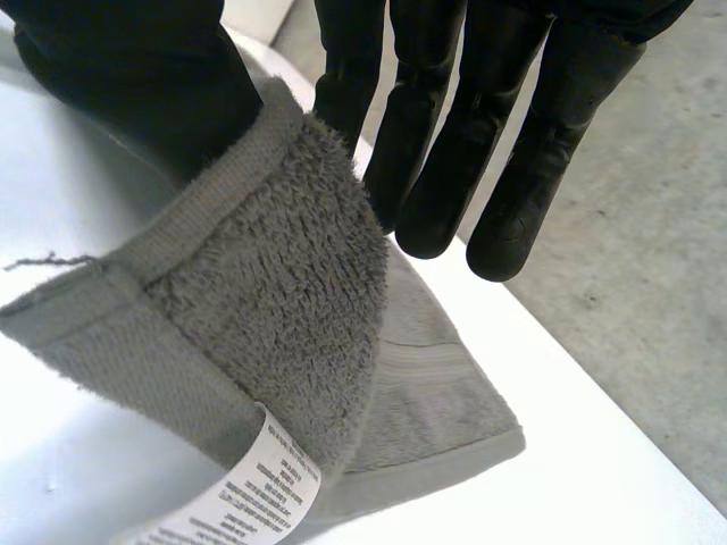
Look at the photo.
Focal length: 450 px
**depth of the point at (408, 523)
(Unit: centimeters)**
I'd say 25.8 centimeters.

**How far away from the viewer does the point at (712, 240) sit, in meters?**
I'd say 0.535 meters.

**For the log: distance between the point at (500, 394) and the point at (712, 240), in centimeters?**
Around 35.6 centimeters, point to point.

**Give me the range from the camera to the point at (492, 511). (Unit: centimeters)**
Estimated at 30.4 centimeters.

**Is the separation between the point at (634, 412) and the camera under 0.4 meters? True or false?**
False

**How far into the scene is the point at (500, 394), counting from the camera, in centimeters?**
It's about 40.8 centimeters away.

